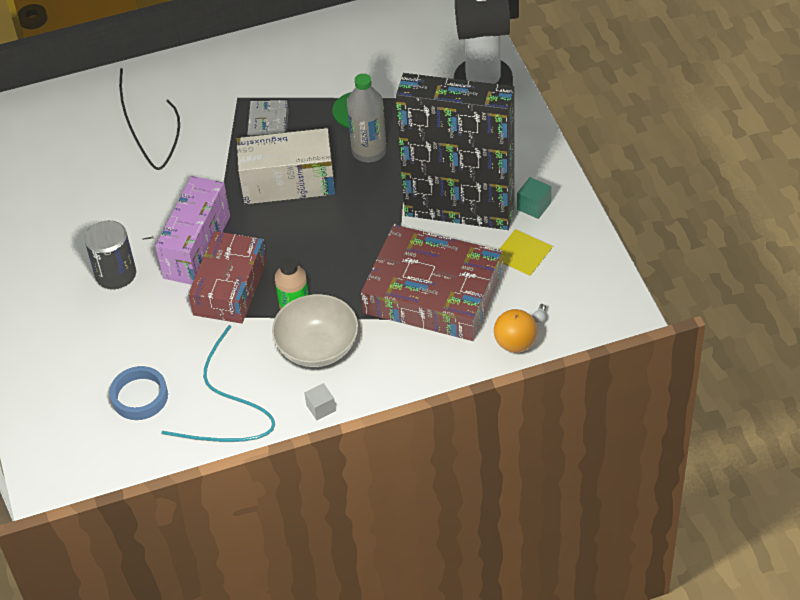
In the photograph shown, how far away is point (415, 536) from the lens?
306.9cm

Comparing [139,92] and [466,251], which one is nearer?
[466,251]

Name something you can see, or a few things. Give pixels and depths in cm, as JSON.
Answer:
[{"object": "box", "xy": [285, 166], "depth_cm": 318.0}]

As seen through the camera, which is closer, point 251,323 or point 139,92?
point 251,323

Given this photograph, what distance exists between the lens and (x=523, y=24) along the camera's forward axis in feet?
15.140

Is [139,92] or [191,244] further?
[139,92]

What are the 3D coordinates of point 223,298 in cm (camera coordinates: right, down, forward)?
(-30.2, -0.3, 303.0)

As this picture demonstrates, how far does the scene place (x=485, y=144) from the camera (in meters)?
3.016

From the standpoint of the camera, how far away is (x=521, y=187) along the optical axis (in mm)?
3179

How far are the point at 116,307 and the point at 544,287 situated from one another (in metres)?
0.752

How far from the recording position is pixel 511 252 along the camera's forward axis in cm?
314.0

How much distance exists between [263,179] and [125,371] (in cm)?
45.4

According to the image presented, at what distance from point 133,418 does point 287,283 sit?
345 mm

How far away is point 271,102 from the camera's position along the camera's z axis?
3369 mm

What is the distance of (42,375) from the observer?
9.918 ft

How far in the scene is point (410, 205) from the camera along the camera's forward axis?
318.3 centimetres

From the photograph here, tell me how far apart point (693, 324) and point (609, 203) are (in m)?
1.366

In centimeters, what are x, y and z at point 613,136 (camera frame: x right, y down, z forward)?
(52.4, -40.2, 434.6)
